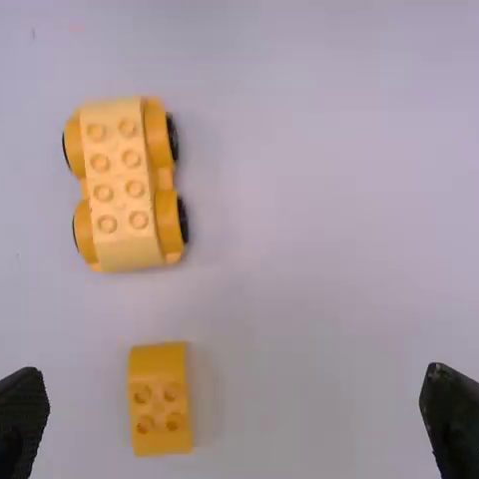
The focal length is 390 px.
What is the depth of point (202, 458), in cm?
23.1
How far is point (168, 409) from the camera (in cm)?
21.0
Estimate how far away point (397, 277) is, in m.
0.24
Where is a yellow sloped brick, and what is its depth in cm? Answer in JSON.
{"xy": [161, 399], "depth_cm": 20.8}
